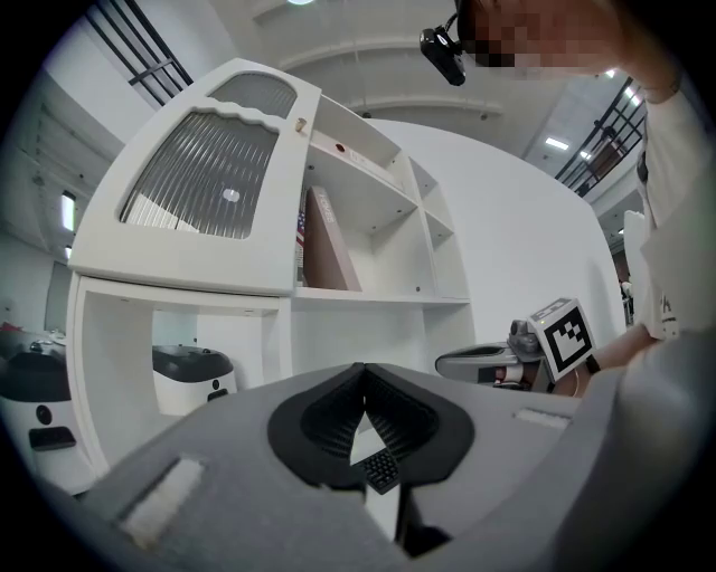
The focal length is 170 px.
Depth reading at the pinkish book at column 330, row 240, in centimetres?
35.1 cm
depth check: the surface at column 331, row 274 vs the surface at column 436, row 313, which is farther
the surface at column 436, row 313
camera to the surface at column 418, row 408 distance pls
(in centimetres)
6.1 cm
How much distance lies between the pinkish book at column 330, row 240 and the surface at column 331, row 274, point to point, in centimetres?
7.5 cm
